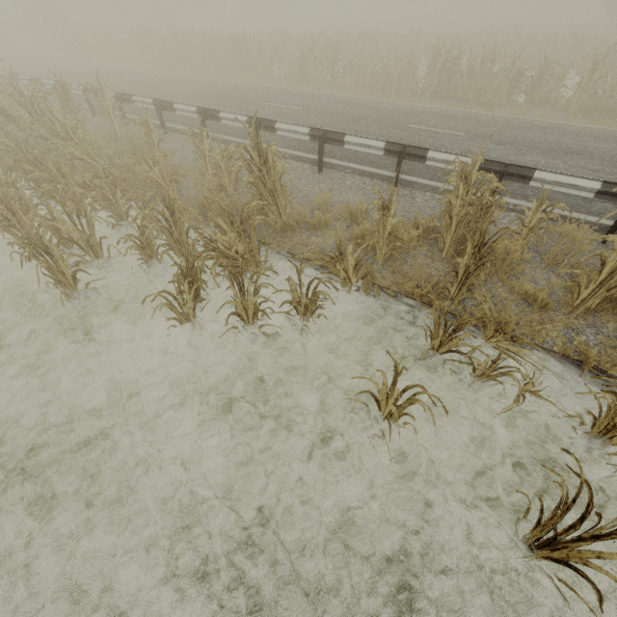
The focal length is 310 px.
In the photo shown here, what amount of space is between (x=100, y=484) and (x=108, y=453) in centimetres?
35

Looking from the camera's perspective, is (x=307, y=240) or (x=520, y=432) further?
(x=307, y=240)

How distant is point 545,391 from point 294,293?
3.64m

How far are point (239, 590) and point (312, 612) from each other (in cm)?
71

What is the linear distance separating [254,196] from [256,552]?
4.90 metres

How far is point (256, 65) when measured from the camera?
17.9 m

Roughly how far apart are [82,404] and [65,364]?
895 millimetres

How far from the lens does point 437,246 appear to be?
559 centimetres

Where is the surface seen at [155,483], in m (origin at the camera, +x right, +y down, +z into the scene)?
(-1.77, 2.03, 3.58)

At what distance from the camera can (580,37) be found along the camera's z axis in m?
21.0

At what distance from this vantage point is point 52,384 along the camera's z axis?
452 centimetres

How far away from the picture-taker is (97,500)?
3461mm

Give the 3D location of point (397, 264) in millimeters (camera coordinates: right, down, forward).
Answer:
(1520, -748, 5258)

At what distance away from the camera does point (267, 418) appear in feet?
13.5

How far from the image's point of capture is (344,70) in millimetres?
16375

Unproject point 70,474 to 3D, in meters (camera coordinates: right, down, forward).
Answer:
(-2.81, 1.97, 3.65)

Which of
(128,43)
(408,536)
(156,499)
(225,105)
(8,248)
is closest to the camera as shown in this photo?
(408,536)

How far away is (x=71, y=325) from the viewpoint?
5336mm

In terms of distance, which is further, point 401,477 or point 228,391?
point 228,391

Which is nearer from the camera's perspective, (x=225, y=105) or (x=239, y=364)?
(x=239, y=364)

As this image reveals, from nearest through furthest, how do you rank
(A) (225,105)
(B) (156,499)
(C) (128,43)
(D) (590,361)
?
(B) (156,499), (D) (590,361), (A) (225,105), (C) (128,43)

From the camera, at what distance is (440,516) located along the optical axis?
3.34m

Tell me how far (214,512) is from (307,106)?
42.8ft
